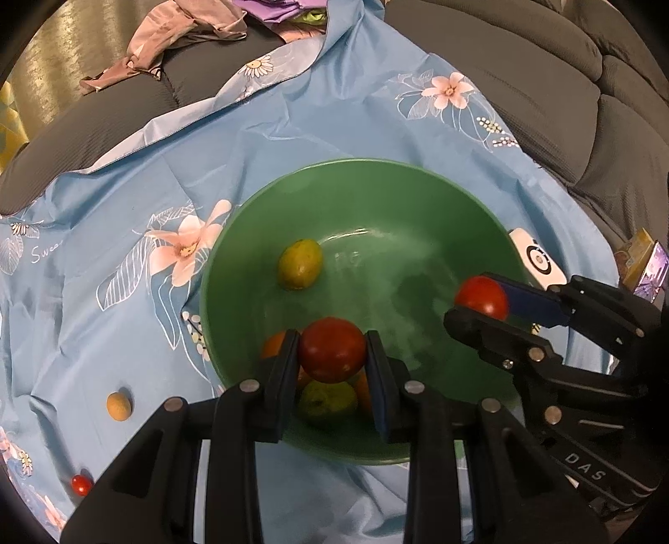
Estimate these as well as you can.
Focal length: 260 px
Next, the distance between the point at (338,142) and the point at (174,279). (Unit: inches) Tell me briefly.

Roughly 11.7 inches.

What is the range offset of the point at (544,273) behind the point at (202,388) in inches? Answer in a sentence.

Depth difference is 1.8 inches.

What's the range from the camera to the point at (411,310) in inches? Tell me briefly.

8.0 inches or so.

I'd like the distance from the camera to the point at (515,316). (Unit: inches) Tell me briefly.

Roughly 4.9 inches from the viewpoint.

